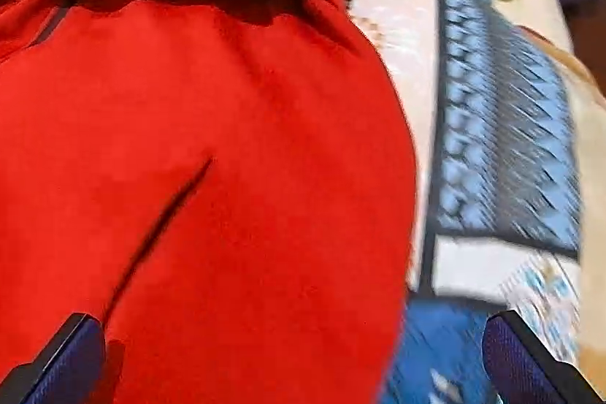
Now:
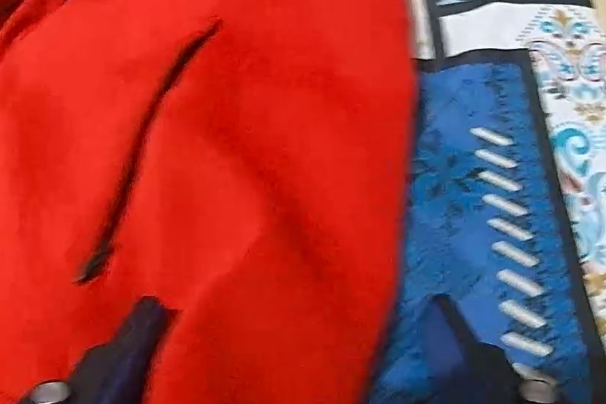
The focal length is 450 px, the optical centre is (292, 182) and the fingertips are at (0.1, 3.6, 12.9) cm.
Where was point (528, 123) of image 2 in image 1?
[484, 382]
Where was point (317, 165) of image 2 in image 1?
[286, 390]
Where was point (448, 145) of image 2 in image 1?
[409, 392]
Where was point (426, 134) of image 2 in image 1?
[393, 372]
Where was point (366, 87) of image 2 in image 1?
[352, 311]
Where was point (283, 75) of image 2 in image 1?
[272, 262]
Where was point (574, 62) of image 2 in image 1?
[543, 323]
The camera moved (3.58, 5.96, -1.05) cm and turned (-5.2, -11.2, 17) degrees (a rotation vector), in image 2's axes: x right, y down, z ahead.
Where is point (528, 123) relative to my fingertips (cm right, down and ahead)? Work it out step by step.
Same point in image 1: (484, 382)
Lens distortion: too large to triangulate
Depth by eye: about 15.5 cm
Right of the camera: about 9.1 cm
Down from the camera: about -2.3 cm
Offset = (right, down, depth) - fingertips = (9.1, -2.3, 15.5) - (0.1, 3.6, 12.9) = (9.0, -5.9, 2.6) cm
Between the fingers? no
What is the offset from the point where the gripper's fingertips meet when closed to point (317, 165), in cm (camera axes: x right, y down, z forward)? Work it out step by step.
Same point in image 1: (286, 390)
Lens distortion: too large to triangulate
Depth by eye: about 15.1 cm
Right of the camera = (x - centre x) * depth / focal length = (317 - 292) * 15.1 / 450 = 0.8 cm
Down from the camera = (y - centre y) * depth / focal length = (165 - 182) * 15.1 / 450 = -0.6 cm
Offset = (right, down, depth) - fingertips = (0.8, -0.6, 15.1) - (0.1, 3.6, 12.9) = (0.7, -4.2, 2.2) cm
Between the fingers? no
